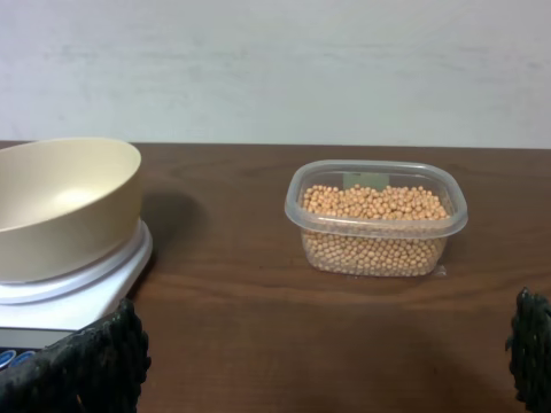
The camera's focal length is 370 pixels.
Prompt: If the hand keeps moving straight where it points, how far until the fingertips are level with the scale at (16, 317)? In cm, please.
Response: 14.8 cm or so.

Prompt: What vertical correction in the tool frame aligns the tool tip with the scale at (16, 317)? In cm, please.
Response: You'd move 12.5 cm down.

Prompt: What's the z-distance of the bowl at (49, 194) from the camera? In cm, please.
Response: It's roughly 37.2 cm from the lens.

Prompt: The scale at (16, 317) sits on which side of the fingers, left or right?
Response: Hmm, left.

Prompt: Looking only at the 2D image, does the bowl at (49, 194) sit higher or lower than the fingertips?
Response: In the 2D image, the bowl at (49, 194) appears higher than the fingertips.

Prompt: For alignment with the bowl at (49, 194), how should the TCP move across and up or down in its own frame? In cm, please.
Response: Move 27.5 cm to the left and 7.4 cm down.

